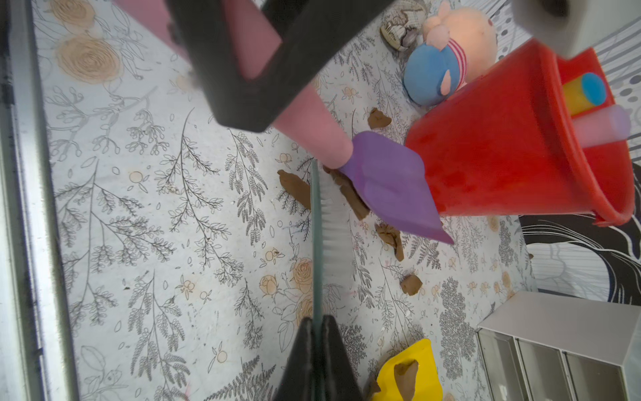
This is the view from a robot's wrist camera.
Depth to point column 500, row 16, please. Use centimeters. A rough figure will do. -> About 50 centimeters.
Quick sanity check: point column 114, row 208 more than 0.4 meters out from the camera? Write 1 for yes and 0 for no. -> 0
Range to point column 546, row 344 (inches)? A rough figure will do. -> About 12 inches from the camera.
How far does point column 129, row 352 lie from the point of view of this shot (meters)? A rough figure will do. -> Somewhere near 0.17 meters.
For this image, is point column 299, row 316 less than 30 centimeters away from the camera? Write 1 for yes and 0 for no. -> 1
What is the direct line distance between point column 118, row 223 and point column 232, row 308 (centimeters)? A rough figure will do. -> ~11 centimeters
